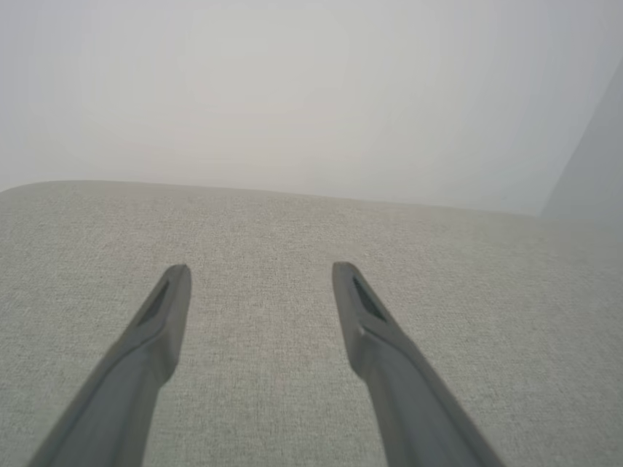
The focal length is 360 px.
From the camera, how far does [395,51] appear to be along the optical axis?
23.61 inches

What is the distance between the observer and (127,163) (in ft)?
2.060

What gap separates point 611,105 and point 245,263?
0.796m

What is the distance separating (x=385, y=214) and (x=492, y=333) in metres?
0.196

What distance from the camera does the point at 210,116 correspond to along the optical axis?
60.8 cm

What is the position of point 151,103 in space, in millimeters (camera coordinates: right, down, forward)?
(-281, -230, 579)

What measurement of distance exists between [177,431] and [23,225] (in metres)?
0.299

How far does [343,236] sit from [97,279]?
246 mm

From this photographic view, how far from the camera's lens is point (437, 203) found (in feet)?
2.527

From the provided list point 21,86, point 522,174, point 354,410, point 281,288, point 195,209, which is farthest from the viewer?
point 522,174

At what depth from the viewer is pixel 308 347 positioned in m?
0.259

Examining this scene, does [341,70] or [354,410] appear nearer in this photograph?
[354,410]

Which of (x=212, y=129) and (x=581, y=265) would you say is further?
(x=212, y=129)

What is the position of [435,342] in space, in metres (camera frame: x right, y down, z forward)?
(0.093, 0.082, 0.284)

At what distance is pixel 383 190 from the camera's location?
0.739 metres

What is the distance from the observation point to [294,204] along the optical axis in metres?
0.454

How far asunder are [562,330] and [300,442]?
0.245m

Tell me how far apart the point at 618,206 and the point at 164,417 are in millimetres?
1005

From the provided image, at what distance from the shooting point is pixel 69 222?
1.157ft

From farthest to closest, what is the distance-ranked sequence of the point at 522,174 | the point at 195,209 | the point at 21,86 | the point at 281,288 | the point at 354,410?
the point at 522,174, the point at 21,86, the point at 195,209, the point at 281,288, the point at 354,410

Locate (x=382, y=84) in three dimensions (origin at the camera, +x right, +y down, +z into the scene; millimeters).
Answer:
(124, -266, 627)

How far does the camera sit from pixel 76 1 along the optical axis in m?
0.477

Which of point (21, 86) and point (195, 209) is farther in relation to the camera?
point (21, 86)
